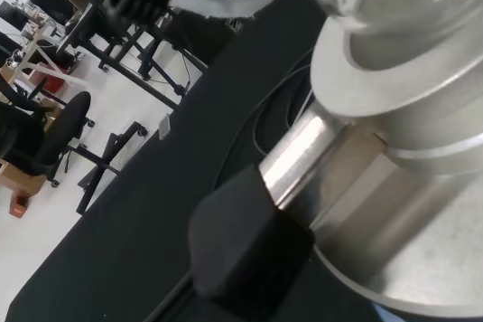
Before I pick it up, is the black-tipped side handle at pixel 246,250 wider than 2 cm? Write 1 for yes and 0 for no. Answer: 1
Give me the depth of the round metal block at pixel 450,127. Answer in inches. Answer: 4.7 in
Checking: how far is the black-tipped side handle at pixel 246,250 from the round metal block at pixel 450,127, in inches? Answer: 2.2 in
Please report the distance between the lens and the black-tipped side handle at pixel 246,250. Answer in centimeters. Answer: 13.6 cm
